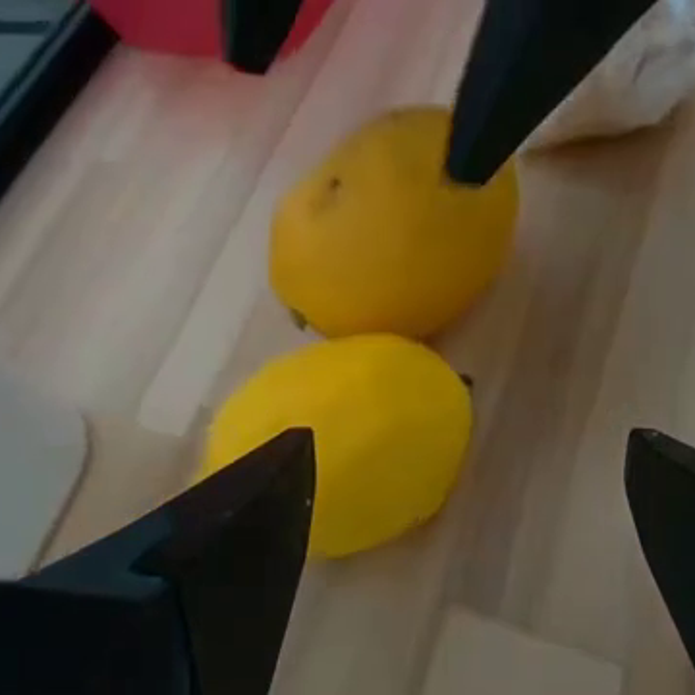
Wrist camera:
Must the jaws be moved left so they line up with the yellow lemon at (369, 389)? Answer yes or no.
Yes.
